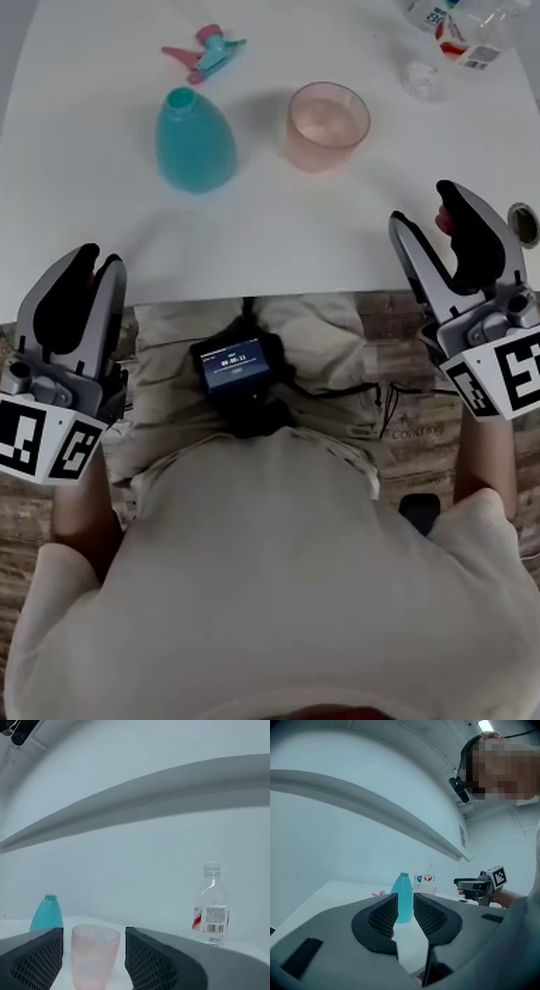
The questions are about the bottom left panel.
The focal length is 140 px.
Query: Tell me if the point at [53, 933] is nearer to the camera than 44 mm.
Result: no
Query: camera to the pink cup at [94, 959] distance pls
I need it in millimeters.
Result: roughly 155 mm
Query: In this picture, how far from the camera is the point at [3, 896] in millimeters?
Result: roughly 1454 mm
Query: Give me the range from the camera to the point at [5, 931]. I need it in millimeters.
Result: roughly 239 mm
